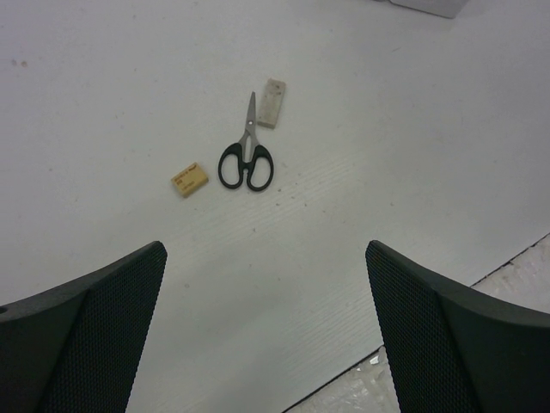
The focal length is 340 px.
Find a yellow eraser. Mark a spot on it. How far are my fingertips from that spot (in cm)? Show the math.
Where the fingertips would meet: at (261, 264), depth ≈ 14.8 cm
Yellow eraser: at (189, 181), depth ≈ 34.1 cm
Forward = object depth − fingertip depth = 34.1 − 14.8 = 19.3 cm
Right of the fingertips ≈ -8.4 cm
Down from the fingertips ≈ -5.3 cm
Distance = √(forward² + right² + down²) = √(19.3² + (-8.4)² + (-5.3)²) = 21.7 cm
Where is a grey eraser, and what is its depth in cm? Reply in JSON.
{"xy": [271, 104], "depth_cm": 36.8}
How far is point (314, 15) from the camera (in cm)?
41.0
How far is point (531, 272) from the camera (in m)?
0.348
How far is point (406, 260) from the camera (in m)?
0.118
